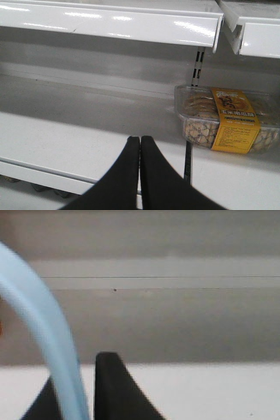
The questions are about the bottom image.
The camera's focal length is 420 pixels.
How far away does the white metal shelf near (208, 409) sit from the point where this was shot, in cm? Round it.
43

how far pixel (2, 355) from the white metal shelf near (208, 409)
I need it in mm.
229

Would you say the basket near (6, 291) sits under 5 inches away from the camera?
Yes.

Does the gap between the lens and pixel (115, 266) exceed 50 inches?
No.

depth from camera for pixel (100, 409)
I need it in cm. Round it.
10

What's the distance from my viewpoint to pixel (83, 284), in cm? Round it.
62

